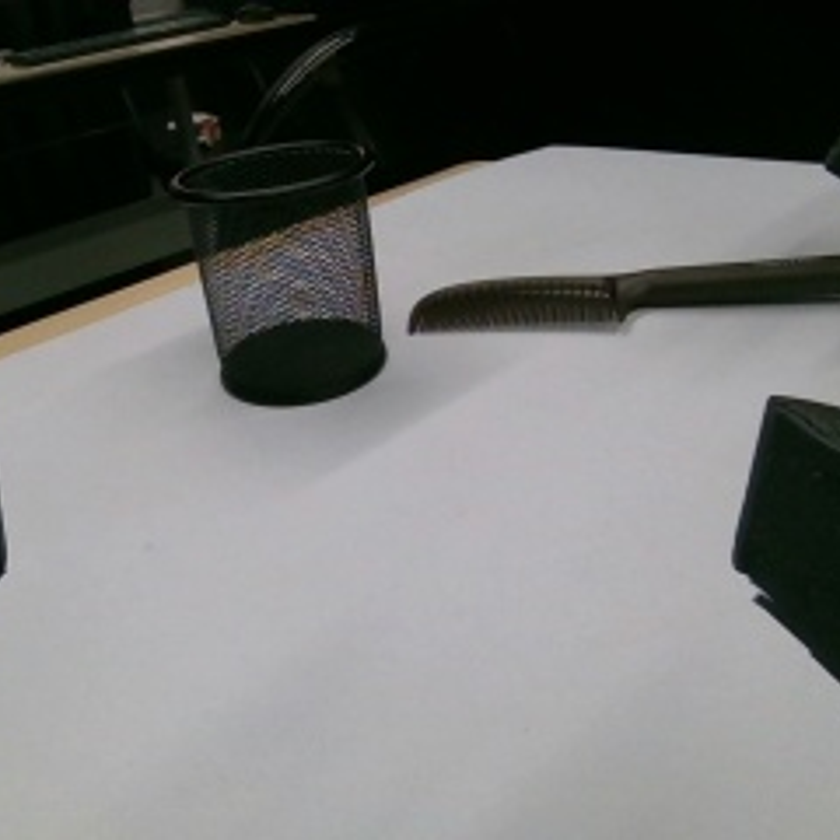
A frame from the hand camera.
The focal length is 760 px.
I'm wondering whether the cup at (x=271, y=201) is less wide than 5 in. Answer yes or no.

Yes.

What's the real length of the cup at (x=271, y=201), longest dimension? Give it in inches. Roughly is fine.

5

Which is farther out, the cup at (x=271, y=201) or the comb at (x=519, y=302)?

comb

